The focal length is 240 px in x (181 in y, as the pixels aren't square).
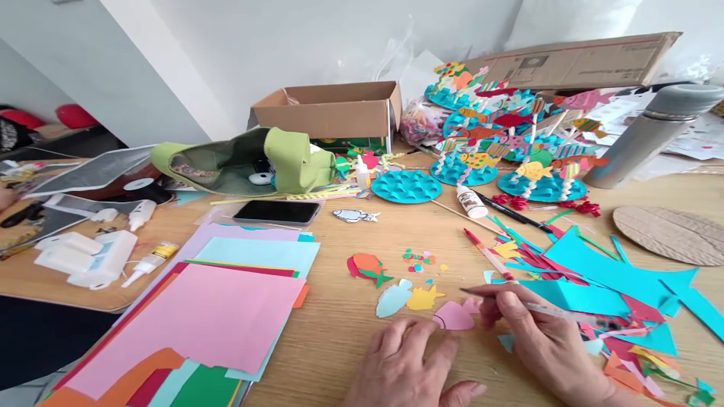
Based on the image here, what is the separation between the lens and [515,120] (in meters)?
0.500

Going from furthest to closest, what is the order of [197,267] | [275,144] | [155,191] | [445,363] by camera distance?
[155,191], [197,267], [275,144], [445,363]

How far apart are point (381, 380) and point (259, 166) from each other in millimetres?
585

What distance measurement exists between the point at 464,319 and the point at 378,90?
719 mm

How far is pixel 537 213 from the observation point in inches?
16.26

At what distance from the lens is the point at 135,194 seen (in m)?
0.589

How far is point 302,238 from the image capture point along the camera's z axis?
16.22 inches

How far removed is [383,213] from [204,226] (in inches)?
14.05

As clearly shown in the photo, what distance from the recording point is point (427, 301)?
0.298 m

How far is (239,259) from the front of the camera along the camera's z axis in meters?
0.386

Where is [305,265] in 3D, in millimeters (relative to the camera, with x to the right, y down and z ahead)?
(-88, 129, 360)

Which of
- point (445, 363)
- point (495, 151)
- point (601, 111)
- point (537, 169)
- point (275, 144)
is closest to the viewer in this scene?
point (445, 363)

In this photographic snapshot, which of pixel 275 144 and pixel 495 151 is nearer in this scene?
pixel 275 144

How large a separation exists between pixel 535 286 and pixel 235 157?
627 mm

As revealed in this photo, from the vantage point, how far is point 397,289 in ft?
1.042

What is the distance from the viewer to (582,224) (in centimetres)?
38.4

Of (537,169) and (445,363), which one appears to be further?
(537,169)

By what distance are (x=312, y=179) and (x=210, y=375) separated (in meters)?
0.370

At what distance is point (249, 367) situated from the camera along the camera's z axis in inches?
9.80

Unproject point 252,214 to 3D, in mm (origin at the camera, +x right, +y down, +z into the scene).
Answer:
(-231, 33, 506)

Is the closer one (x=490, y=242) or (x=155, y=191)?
(x=490, y=242)

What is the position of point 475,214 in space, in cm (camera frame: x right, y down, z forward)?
(20.0, 2.7, 41.3)

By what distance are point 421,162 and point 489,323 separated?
0.482 meters
